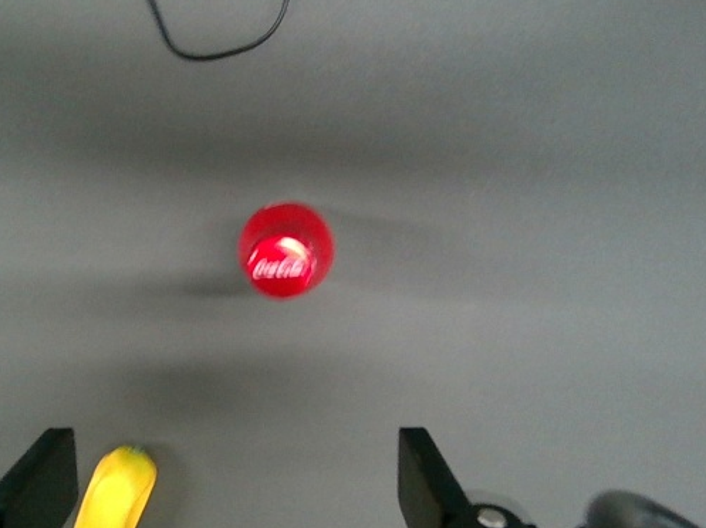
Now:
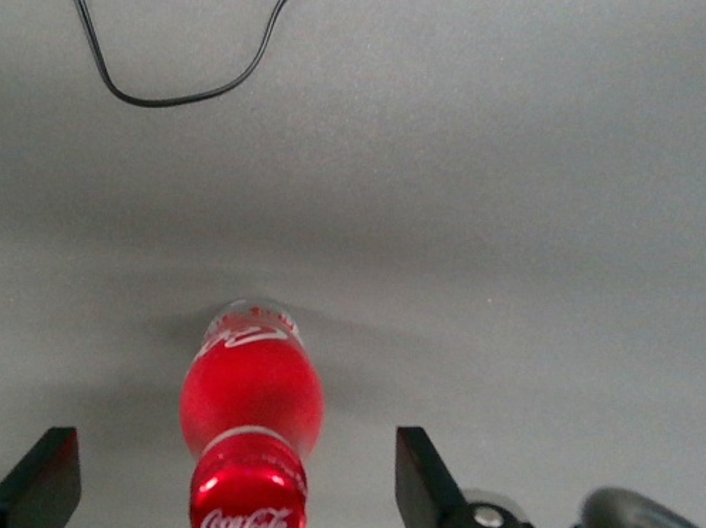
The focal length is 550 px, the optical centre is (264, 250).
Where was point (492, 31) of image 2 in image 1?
out of view
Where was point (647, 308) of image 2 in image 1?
[603, 194]
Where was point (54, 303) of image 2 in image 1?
[139, 214]
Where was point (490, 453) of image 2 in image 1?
[479, 315]
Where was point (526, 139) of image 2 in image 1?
[496, 64]
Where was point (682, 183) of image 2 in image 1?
[629, 91]
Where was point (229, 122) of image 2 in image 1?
[261, 68]
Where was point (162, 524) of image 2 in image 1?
[228, 377]
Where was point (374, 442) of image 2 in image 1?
[386, 309]
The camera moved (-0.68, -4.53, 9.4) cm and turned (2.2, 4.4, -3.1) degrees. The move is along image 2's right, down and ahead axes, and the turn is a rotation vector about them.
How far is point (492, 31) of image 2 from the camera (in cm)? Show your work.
In image 1: out of view, so can't triangulate
Depth ≈ 29.8 cm
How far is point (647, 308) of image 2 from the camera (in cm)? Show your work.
In image 1: (603, 194)
Lens distortion: small
Without the rotation = (603, 194) rotated by (-2.2, -4.4, 3.1) degrees = (548, 234)
Shift in x = 548 − 647 = -99 px
Pixels from centre = 548 − 264 = 284 px
Depth = (focal length × move right − pixels from centre × move ahead) ÷ shift = (550 × (-0.68) − 284 × 9.4) ÷ (-99) = (-374 − 2669.6) ÷ (-99) = -3043.6 ÷ (-99) = 30.7 cm
